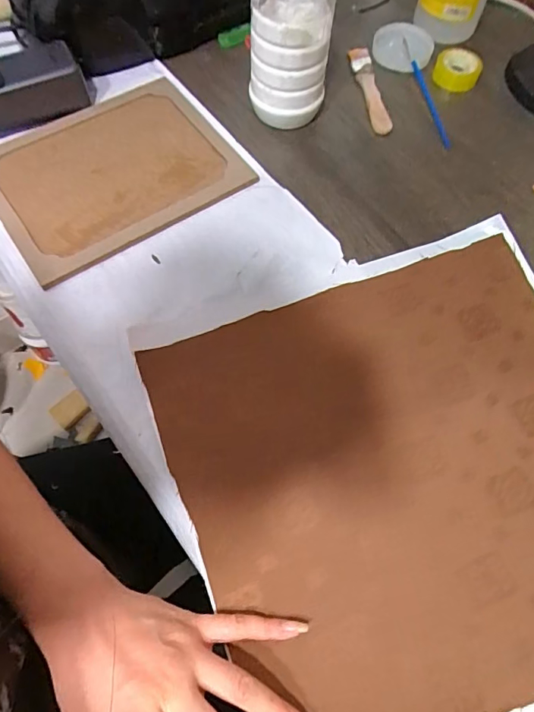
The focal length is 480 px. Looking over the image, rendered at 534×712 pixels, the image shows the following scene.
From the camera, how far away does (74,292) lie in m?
0.424

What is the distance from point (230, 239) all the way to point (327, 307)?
0.365 feet

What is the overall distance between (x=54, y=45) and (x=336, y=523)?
0.548 meters

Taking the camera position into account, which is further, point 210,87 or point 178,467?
point 210,87

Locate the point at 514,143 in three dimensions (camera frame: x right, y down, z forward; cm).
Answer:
(26.2, -22.4, 50.7)

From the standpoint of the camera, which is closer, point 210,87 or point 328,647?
point 328,647

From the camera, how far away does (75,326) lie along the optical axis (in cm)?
41.1

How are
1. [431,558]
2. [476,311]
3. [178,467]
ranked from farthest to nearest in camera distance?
[476,311], [178,467], [431,558]

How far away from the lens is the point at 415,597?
1.064 ft

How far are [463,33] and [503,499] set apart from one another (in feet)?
1.757

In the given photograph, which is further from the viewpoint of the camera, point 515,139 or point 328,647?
point 515,139

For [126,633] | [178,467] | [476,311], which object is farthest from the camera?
[476,311]

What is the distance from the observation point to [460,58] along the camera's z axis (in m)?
0.543

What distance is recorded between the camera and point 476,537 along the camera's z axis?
13.54 inches

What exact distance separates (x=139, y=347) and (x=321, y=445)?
0.166m

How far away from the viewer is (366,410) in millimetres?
385

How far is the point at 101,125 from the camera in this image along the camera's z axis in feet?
1.659

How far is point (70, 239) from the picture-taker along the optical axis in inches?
17.48

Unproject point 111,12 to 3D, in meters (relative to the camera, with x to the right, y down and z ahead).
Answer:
(-0.168, -0.373, 0.520)

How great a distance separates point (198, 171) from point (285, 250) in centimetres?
12.5

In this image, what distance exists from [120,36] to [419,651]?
672 millimetres

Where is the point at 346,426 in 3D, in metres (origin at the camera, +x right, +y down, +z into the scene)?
(0.063, 0.056, 0.381)

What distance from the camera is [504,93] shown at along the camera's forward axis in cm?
53.6
